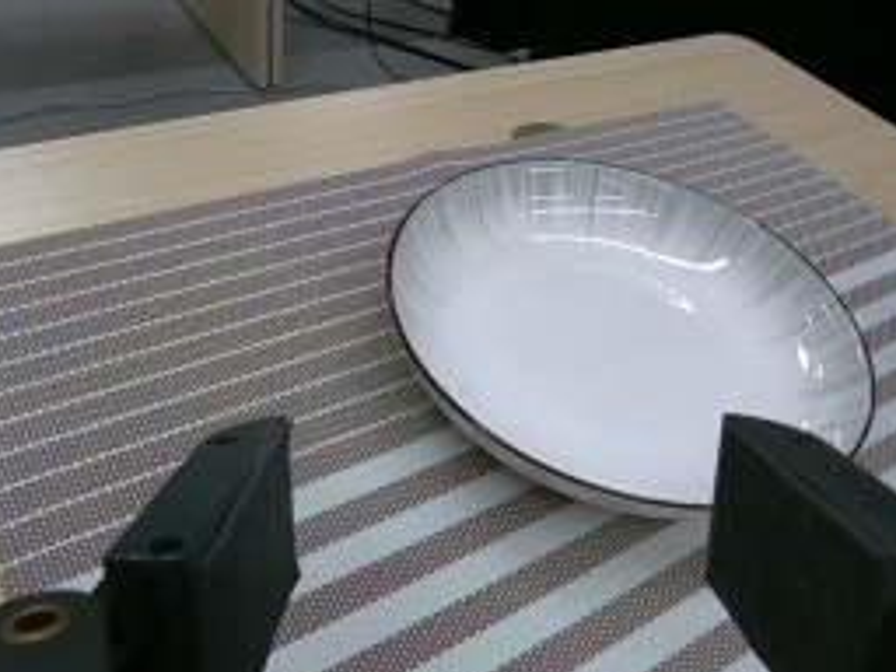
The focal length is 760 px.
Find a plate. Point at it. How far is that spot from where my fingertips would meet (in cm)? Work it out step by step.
Where the fingertips would meet: pixel (512, 470), depth ~ 11.4 cm
Plate: pixel (617, 323), depth ~ 31.4 cm
Ahead = object depth - fingertip depth = 31.4 - 11.4 = 20.0 cm
Right of the fingertips ~ 6.0 cm
Down from the fingertips ~ -4.8 cm
Total distance = sqrt(ahead**2 + right**2 + down**2) = sqrt(20.0**2 + 6.0**2 + (-4.8)**2) = 21.4 cm
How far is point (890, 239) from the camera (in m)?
0.402
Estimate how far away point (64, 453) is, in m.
0.236
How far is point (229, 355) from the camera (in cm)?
27.3
